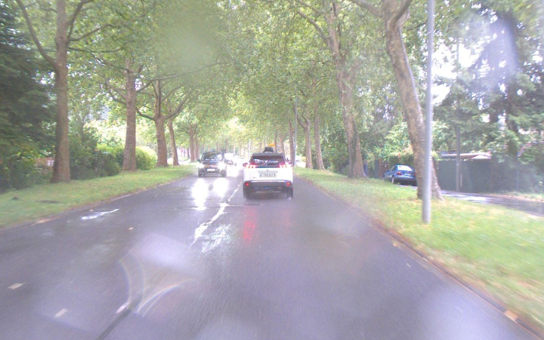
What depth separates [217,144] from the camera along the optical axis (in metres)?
20.7

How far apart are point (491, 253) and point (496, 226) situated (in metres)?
4.12

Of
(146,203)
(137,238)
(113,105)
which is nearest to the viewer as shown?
(137,238)

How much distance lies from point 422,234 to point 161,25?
761 inches

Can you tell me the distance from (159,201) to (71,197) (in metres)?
2.77

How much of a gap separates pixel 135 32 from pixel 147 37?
1182 millimetres

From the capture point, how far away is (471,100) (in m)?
28.8

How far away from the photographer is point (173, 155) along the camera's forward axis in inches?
2712

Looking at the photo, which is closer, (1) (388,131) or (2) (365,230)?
(2) (365,230)

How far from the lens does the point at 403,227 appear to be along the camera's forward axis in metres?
11.9

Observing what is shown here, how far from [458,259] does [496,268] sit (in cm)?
75

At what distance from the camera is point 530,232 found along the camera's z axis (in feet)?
37.8

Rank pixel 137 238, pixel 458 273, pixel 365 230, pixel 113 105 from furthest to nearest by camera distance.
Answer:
pixel 113 105
pixel 365 230
pixel 137 238
pixel 458 273

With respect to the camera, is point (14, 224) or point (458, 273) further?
point (14, 224)

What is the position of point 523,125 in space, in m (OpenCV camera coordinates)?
(11.26, -1.90, 26.87)

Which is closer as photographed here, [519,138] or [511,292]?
[511,292]

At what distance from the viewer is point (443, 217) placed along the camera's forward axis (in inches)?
532

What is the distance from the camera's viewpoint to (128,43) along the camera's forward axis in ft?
95.2

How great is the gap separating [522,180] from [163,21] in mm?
19437

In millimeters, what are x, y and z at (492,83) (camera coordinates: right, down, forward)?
(10465, -3934, 28564)

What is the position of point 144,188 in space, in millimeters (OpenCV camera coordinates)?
(-5374, 736, 26069)

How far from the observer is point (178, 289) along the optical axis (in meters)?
7.10

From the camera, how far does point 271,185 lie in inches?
808
